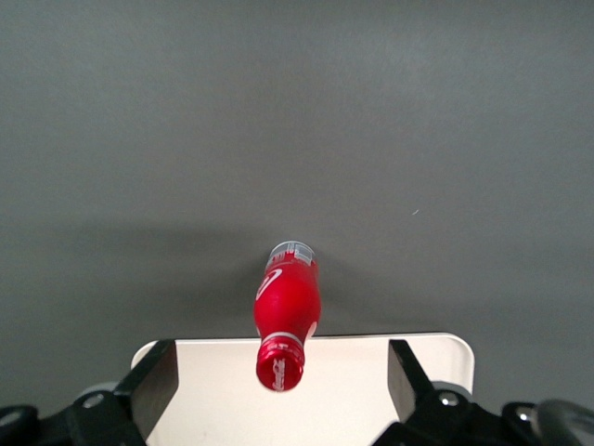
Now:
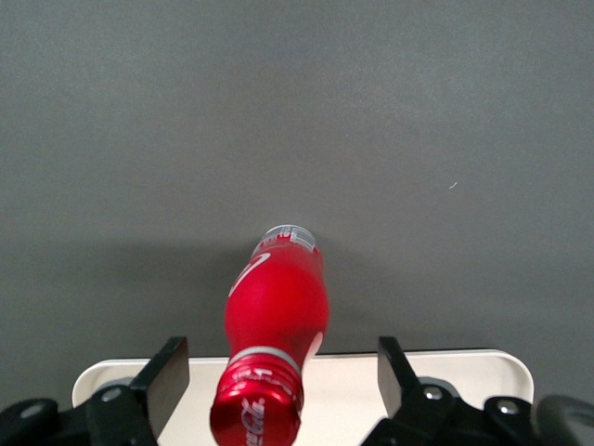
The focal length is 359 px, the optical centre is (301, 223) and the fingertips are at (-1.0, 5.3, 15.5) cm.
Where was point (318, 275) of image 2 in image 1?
[314, 284]
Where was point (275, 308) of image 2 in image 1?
[284, 310]
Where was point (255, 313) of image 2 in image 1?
[276, 312]
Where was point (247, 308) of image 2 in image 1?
[270, 308]
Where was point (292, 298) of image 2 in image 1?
[295, 303]
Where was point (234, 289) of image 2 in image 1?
[259, 295]
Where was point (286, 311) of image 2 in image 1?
[291, 311]
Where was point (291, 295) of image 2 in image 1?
[295, 301]
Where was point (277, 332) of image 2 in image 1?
[289, 324]
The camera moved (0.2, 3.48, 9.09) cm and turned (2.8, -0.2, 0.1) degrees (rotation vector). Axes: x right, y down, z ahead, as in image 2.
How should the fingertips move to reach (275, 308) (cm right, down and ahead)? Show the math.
Same point in image 1: (284, 310)
Lens distortion: small
With the camera's turn undone = (284, 310) rotated by (-2.8, 0.2, -0.1) degrees = (285, 329)
Disparity in y = 329 - 308 = 21 px
Pixels from centre = 329 - 223 = 106 px
Depth = (focal length * move down - pixels from centre * move ahead) / disparity = (359 * 3.48 - 106 * 9.09) / 21 = (1249.32 - 963.54) / 21 = 285.78 / 21 = 13.6 cm
Right of the camera = (x - centre x) * depth / focal length = (275 - 301) * 13.6 / 359 = -1.0 cm
Down from the camera = (y - centre y) * depth / focal length = (308 - 223) * 13.6 / 359 = 3.2 cm
Offset = (right, down, depth) - fingertips = (-1.0, 3.2, 13.6) - (-1.0, 5.3, 15.5) = (0.0, -2.1, -1.9) cm
Is that point where the fingertips would close? no
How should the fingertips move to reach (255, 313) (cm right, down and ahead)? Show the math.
Same point in image 1: (276, 312)
Lens distortion: small
With the camera's turn undone = (276, 312) rotated by (-2.8, 0.2, -0.1) degrees = (277, 331)
Disparity in x = 277 - 255 = 22 px
Pixels from centre = 277 - 301 = -24 px
Depth = (focal length * move right - pixels from centre * move ahead) / disparity = (359 * 0.2 - (-24) * 9.09) / 22 = (71.8 - (-218.16)) / 22 = 289.96 / 22 = 13.2 cm
Right of the camera = (x - centre x) * depth / focal length = (255 - 301) * 13.2 / 359 = -1.7 cm
Down from the camera = (y - centre y) * depth / focal length = (313 - 223) * 13.2 / 359 = 3.3 cm
Offset = (right, down, depth) - fingertips = (-1.7, 3.3, 13.2) - (-1.0, 5.3, 15.5) = (-0.7, -2.0, -2.3) cm
Is that point where the fingertips would close? no
